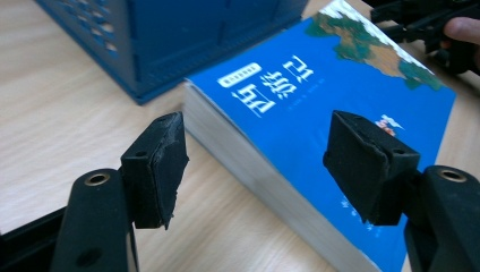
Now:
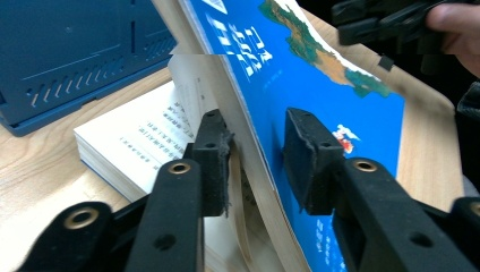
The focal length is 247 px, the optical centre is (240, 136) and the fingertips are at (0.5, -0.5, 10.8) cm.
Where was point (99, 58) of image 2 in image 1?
[195, 50]
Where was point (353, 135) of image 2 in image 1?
[397, 124]
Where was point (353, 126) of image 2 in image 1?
[397, 116]
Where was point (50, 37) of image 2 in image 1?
[172, 35]
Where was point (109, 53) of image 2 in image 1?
[202, 46]
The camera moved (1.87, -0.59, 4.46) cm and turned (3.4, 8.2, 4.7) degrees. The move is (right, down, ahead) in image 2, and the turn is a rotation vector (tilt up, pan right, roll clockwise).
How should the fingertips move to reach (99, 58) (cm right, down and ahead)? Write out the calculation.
Same point in image 1: (195, 50)
Lens distortion: small
Corrected for the turn = (195, 50) rotated by (-3.4, -8.2, -4.7) degrees = (152, 69)
Shift in x = 152 - 99 = 53 px
Pixels from centre = 152 - 240 = -88 px
Depth = (focal length · move right - pixels from centre · move ahead) / shift = (247 · 1.87 - (-88) · 4.46) / 53 = (461.89 - (-392.48)) / 53 = 854.37 / 53 = 16.1 cm
Right of the camera = (x - centre x) · depth / focal length = (99 - 240) · 16.1 / 247 = -9.2 cm
Down from the camera = (y - centre y) · depth / focal length = (58 - 136) · 16.1 / 247 = -5.1 cm
Offset = (right, down, depth) - fingertips = (-9.2, -5.1, 16.1) - (0.5, -0.5, 10.8) = (-9.7, -4.6, 5.3) cm
Would closing now pinch that exact spot? no
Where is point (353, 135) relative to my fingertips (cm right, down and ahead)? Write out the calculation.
Same point in image 1: (397, 124)
Lens distortion: small
Corrected for the turn = (397, 124) rotated by (-3.4, -8.2, -4.7) degrees = (350, 129)
Shift in y = 129 - 135 = -6 px, too small to triangulate
Depth ≈ 19.3 cm
Right of the camera = (x - centre x) · depth / focal length = (353 - 240) · 19.3 / 247 = 8.8 cm
Down from the camera = (y - centre y) · depth / focal length = (135 - 136) · 19.3 / 247 = -0.1 cm
Offset = (right, down, depth) - fingertips = (8.8, -0.1, 19.3) - (0.5, -0.5, 10.8) = (8.3, 0.4, 8.5) cm
Would closing now pinch that exact spot? no
